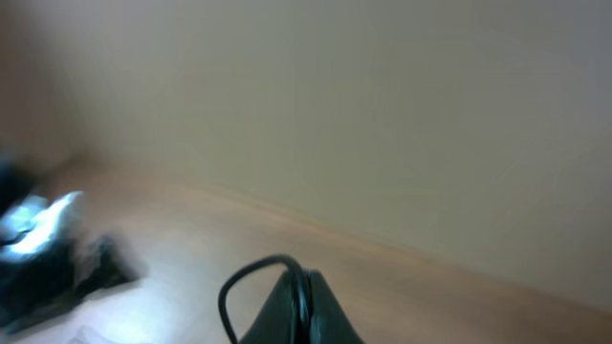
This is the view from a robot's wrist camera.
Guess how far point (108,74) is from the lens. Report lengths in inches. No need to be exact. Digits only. 28
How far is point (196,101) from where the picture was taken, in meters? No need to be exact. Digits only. 0.66
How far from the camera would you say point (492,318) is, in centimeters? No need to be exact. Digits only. 54
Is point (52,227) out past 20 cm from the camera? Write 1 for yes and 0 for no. 1
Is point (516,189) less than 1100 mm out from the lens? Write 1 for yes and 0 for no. 1
